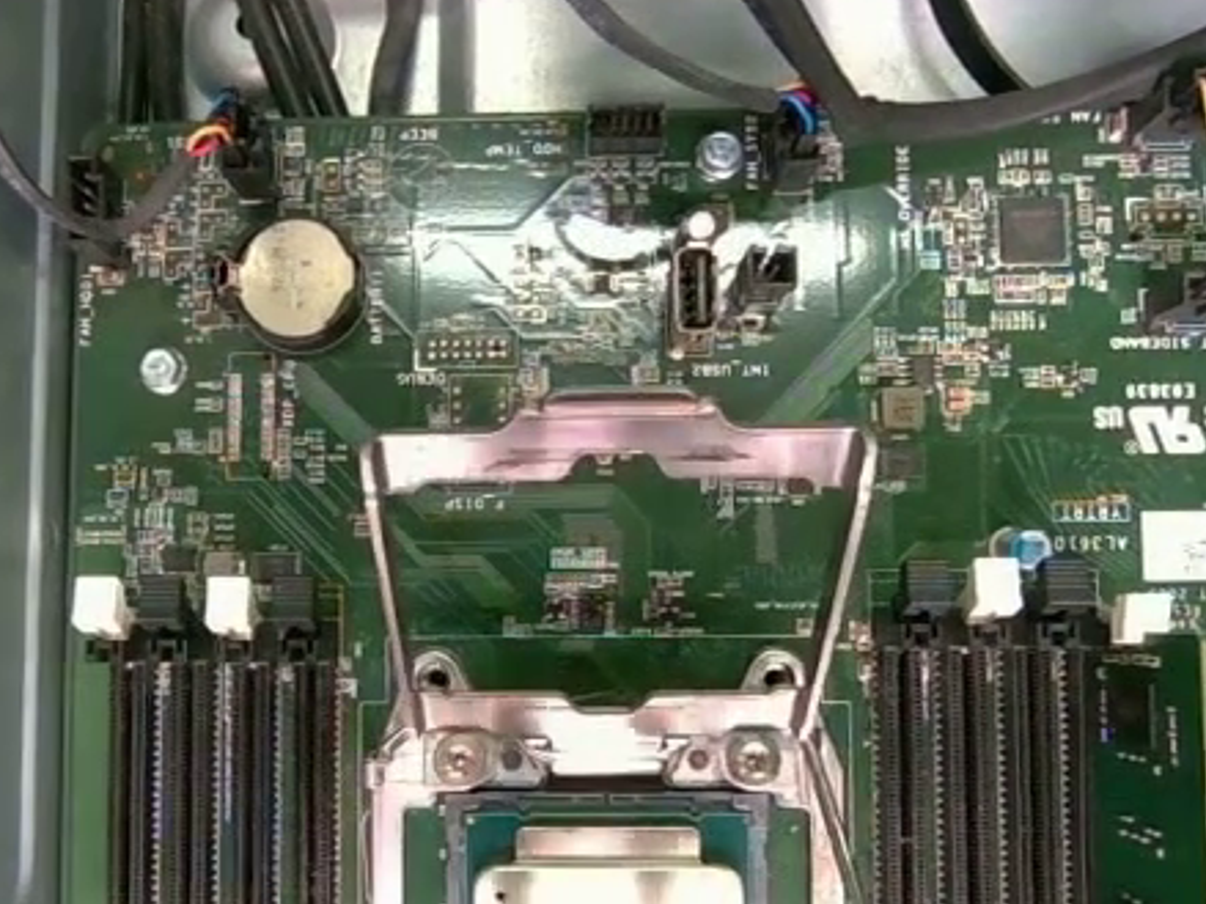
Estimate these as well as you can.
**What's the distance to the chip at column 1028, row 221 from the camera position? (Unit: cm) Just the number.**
18.0

